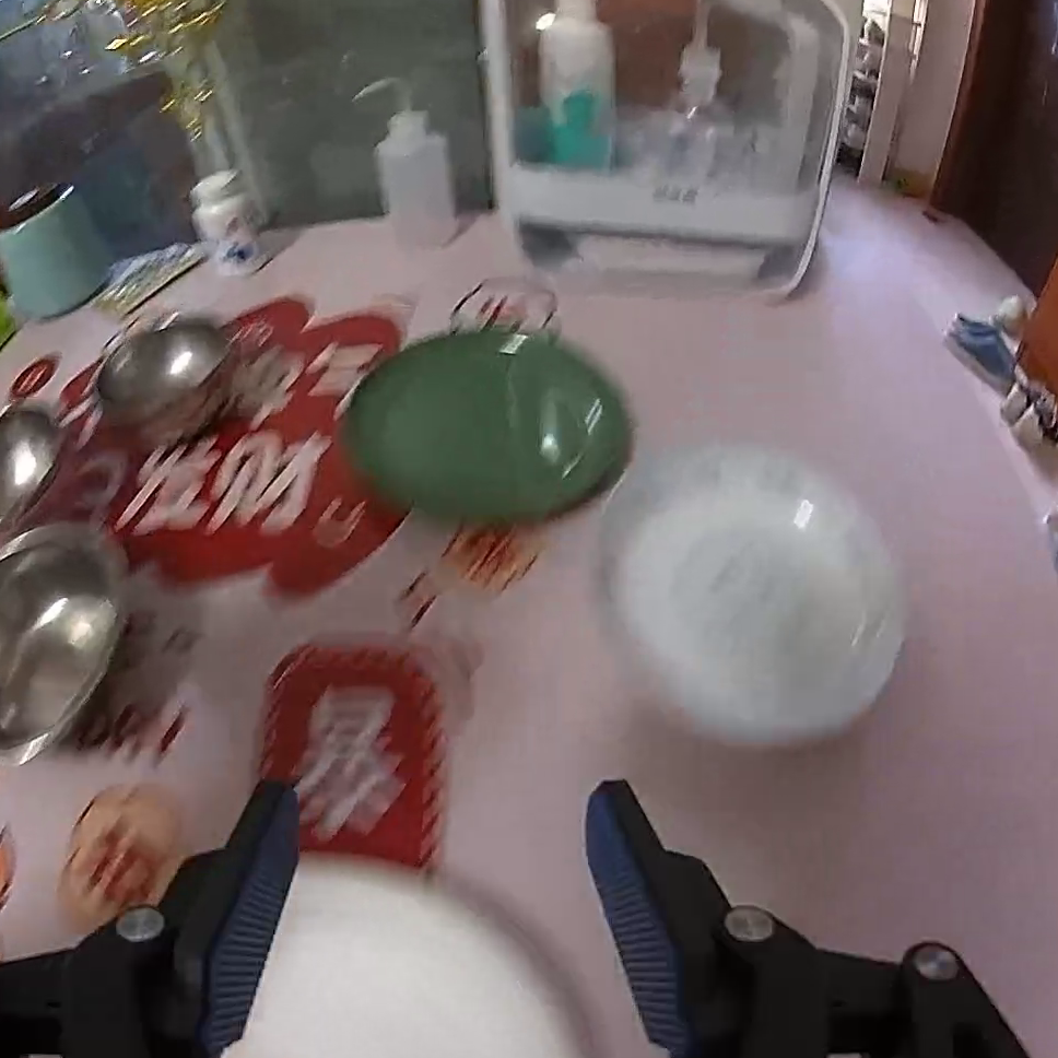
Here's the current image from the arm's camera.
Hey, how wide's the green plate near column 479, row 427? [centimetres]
18.0 cm.
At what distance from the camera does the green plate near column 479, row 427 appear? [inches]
16.3 in.
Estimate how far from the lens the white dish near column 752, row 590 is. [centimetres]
33.6 cm.
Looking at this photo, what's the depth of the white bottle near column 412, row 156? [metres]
0.463 m.
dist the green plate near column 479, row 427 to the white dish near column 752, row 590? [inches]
7.7 in.
